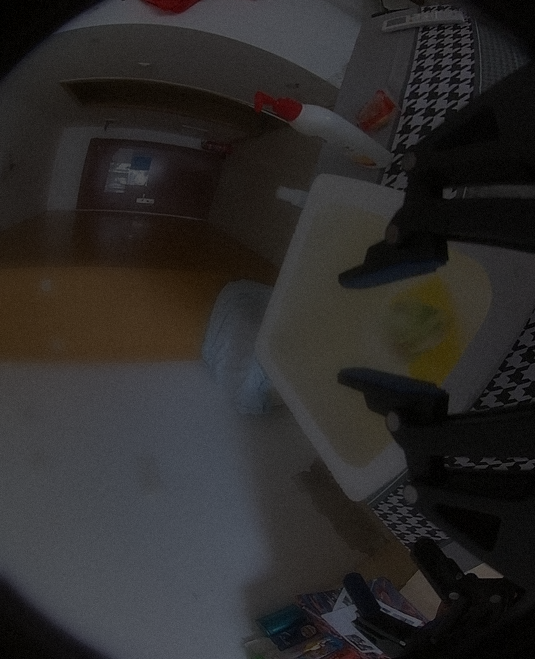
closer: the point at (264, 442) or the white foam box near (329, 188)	the white foam box near (329, 188)
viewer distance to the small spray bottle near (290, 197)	28.3cm
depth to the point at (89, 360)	116.9cm
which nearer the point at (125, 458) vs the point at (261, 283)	the point at (125, 458)
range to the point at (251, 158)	231.0cm
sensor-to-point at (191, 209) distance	322.0cm
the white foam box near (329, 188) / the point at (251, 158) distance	281.0cm
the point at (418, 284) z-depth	24.0cm
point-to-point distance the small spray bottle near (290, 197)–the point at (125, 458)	112.0cm
